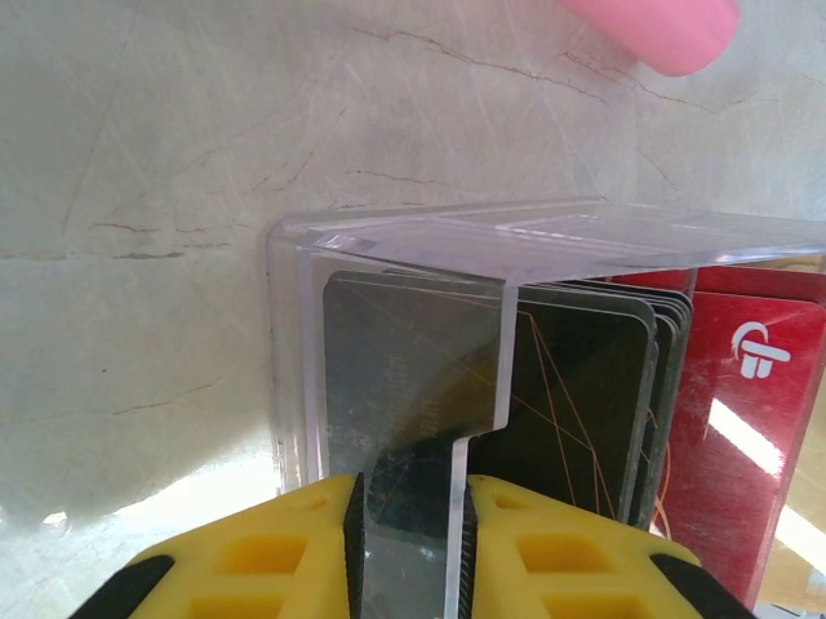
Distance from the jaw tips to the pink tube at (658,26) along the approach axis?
Estimated 5.6 centimeters.
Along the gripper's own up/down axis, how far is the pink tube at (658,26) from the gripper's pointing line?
Just 8.0 centimeters up.
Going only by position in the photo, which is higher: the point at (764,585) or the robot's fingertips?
In the photo, the robot's fingertips appear higher than the point at (764,585).
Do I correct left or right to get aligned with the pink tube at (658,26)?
From what I can see, right.
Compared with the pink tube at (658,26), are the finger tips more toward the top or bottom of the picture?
The finger tips are nearer the bottom of the picture than the pink tube at (658,26).
